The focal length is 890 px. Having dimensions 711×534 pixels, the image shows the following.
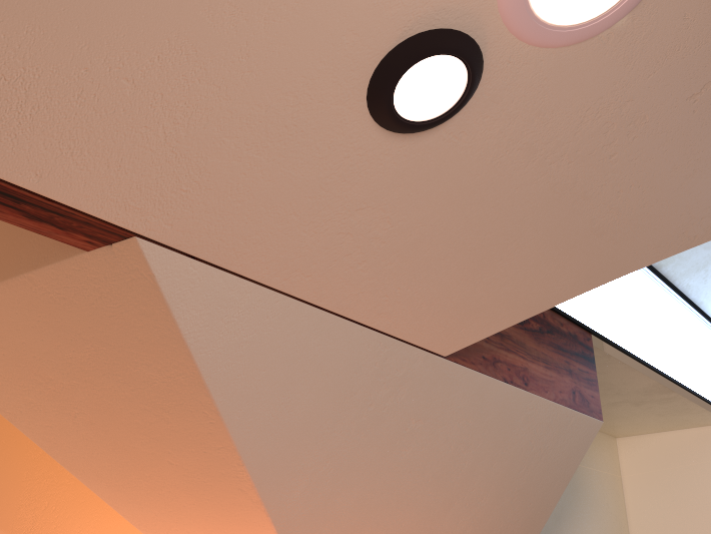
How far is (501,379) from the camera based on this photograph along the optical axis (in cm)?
270

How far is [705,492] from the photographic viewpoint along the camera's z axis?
5299 millimetres

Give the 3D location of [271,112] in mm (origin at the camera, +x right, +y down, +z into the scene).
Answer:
(-143, -265, 1556)

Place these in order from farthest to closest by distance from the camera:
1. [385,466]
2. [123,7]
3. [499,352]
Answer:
[499,352]
[385,466]
[123,7]

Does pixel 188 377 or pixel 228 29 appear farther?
pixel 188 377

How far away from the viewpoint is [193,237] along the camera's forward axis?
1681 millimetres

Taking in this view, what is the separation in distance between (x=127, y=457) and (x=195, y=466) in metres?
0.18

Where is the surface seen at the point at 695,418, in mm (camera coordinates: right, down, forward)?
(2038, 905, 5177)

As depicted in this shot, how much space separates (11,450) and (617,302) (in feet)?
8.54

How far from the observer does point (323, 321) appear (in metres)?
2.03

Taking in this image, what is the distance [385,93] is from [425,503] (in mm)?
1486

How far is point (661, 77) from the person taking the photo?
1927 millimetres

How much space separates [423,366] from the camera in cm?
237

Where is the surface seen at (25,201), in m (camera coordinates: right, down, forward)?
(-0.53, -0.10, 1.48)

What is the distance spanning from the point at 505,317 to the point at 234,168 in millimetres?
1067

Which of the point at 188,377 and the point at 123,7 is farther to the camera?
the point at 188,377

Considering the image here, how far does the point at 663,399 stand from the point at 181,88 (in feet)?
12.7

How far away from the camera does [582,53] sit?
1.77m

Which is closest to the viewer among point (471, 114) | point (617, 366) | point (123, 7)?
point (123, 7)

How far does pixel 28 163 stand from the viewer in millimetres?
1415

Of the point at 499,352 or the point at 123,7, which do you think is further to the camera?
the point at 499,352

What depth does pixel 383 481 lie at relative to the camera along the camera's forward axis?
2462 mm

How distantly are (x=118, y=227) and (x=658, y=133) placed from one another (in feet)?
4.13
